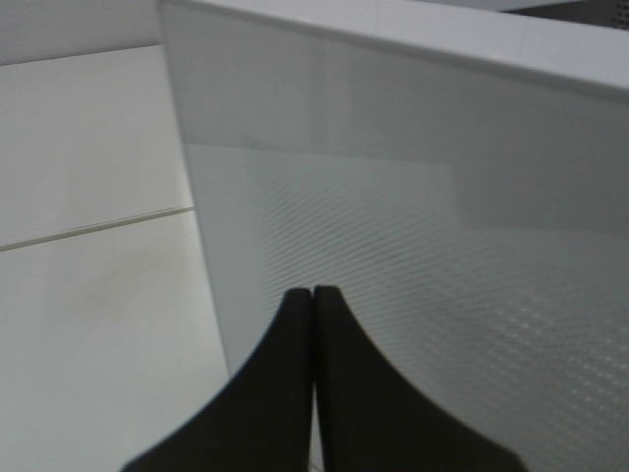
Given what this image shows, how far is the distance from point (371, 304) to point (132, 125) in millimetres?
634

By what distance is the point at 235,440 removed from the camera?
0.062m

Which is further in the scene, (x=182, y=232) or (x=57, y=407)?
(x=182, y=232)

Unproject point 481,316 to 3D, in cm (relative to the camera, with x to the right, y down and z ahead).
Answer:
(5.1, 3.1, 14.8)

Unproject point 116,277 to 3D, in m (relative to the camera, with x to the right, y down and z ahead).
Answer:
(-0.183, 0.059, 0.454)

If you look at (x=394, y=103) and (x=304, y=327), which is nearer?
(x=304, y=327)

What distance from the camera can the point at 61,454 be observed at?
31.2 cm

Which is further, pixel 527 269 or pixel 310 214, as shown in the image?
pixel 310 214

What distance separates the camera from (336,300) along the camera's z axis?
4.19 inches

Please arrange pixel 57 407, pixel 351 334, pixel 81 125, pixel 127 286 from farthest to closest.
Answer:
pixel 81 125 → pixel 127 286 → pixel 57 407 → pixel 351 334

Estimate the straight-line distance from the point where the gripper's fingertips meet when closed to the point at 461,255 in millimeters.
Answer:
52

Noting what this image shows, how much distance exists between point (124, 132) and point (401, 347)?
62.8 cm

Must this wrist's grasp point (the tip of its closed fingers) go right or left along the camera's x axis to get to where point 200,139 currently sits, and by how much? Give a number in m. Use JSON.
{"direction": "left", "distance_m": 0.049}

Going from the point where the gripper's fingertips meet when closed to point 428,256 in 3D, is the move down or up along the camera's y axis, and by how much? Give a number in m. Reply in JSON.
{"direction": "up", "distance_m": 0.019}

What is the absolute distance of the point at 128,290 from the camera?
0.439 m

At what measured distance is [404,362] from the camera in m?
0.185

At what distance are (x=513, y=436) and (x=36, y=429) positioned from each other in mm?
310

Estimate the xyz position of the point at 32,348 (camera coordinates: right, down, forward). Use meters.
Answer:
(-0.222, 0.106, 0.388)

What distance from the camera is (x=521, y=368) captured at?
14.7cm

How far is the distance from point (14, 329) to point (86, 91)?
0.548m

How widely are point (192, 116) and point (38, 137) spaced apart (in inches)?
23.88

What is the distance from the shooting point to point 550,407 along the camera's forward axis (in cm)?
14.6

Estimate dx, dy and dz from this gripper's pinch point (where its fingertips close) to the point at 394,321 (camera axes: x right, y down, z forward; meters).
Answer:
(0.030, 0.007, 0.057)

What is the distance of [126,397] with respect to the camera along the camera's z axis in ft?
1.132

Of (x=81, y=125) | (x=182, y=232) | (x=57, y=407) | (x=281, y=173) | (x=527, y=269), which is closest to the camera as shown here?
(x=527, y=269)

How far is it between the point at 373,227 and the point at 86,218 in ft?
1.503

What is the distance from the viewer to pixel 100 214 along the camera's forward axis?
53.8 cm
